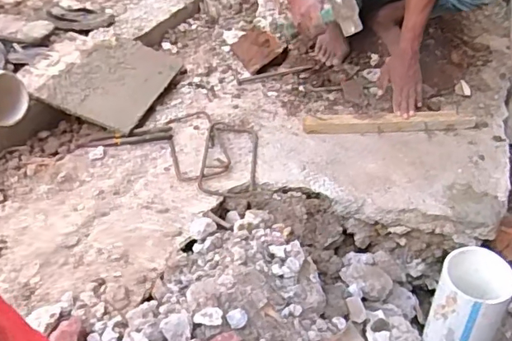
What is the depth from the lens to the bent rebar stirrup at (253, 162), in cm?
113.1
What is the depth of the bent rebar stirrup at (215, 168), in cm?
117.0
